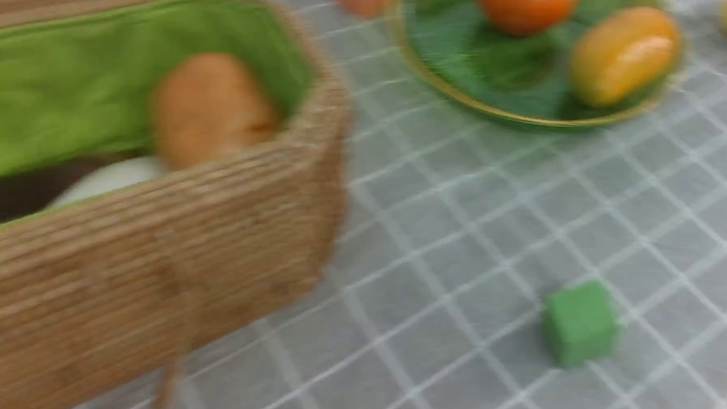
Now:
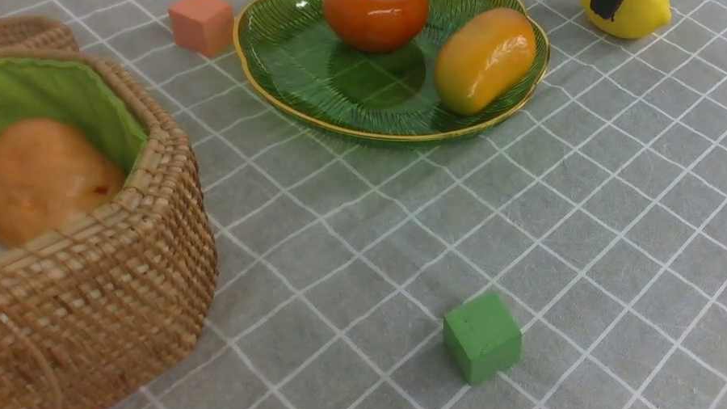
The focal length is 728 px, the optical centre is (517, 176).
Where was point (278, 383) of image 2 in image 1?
[381, 336]
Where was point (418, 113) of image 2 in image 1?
[547, 99]
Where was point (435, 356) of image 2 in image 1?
[530, 334]
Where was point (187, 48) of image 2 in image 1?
[346, 7]
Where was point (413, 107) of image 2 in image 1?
[542, 92]
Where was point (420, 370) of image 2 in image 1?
[514, 346]
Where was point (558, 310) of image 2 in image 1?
[654, 310]
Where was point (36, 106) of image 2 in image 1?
[214, 44]
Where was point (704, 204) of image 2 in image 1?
out of view
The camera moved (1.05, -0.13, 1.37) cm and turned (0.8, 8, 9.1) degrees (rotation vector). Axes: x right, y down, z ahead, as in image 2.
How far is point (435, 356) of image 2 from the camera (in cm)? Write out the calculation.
Same point in image 1: (530, 334)
Lens distortion: small
Corrected for the turn = (530, 334) rotated by (-0.8, -8, -9.1) degrees = (454, 349)
Parallax in x = 454 − 435 = 19 px
Pixels from centre = 454 − 517 = -63 px
Depth = (focal length × move right − pixels from centre × move ahead) ÷ parallax = (728 × 1.05 − (-63) × 1.37) ÷ 19 = (764.4 − (-86.31)) ÷ 19 = 850.71 ÷ 19 = 44.8 cm
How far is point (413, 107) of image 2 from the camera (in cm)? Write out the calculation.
Same point in image 1: (542, 92)
Lens distortion: small
Corrected for the turn = (542, 92) rotated by (-0.8, -8, -9.1) degrees = (428, 107)
Parallax in x = 428 − 413 = 15 px
Pixels from centre = 428 − 517 = -89 px
Depth = (focal length × move right − pixels from centre × move ahead) ÷ parallax = (728 × 1.05 − (-89) × 1.37) ÷ 15 = (764.4 − (-121.93)) ÷ 15 = 886.33 ÷ 15 = 59.1 cm
